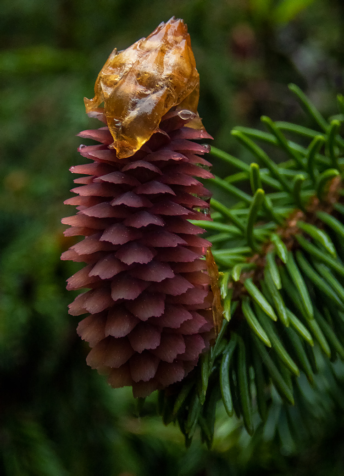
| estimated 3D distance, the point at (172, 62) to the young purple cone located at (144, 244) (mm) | 23 |
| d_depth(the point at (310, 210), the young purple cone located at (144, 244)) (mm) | 23 |
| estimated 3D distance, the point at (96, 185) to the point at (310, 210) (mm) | 39 |
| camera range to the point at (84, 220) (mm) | 66 |
